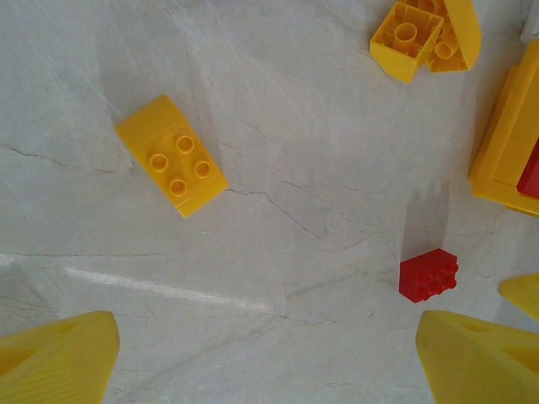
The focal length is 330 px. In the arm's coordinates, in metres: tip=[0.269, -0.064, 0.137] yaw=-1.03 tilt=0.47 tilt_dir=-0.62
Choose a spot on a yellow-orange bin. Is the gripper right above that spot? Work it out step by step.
Yellow-orange bin: pixel (505, 143)
Where the gripper would land: (179, 213)
Offset right in the picture ≈ 0.239 m
Offset up in the picture ≈ 0.034 m
Picture right, in the arm's axes = (cos(yaw), sin(yaw)) = (cos(-1.03), sin(-1.03)) = (0.515, -0.857)
Picture up, in the arm's axes = (-sin(yaw), cos(yaw)) = (0.857, 0.515)
Move = offset right × picture right + offset up × picture up = 0.239 × (0.515, -0.857) + 0.034 × (0.857, 0.515) = (0.152, -0.187) m
Target = tip + move = (0.269, -0.064) + (0.152, -0.187) = (0.421, -0.251) m
Distance to move = √(0.152² + (-0.187)²) = 0.241 m
Lined up (within 0.02 m)? 0.241 ≥ 0.02, so no
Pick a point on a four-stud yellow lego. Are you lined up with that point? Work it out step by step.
Four-stud yellow lego: pixel (171, 155)
Where the gripper would land: (179, 213)
Offset right in the picture ≈ -0.006 m
Offset up in the picture ≈ 0.037 m
Picture right, in the arm's axes = (cos(yaw), sin(yaw)) = (cos(-1.03), sin(-1.03)) = (0.515, -0.857)
Picture up, in the arm's axes = (-sin(yaw), cos(yaw)) = (0.857, 0.515)
Move = offset right × picture right + offset up × picture up = -0.006 × (0.515, -0.857) + 0.037 × (0.857, 0.515) = (0.029, 0.024) m
Target = tip + move = (0.269, -0.064) + (0.029, 0.024) = (0.298, -0.040) m
Distance to move = √(0.029² + 0.024²) = 0.038 m
Lined up (within 0.02 m)? 0.038 ≥ 0.02, so no
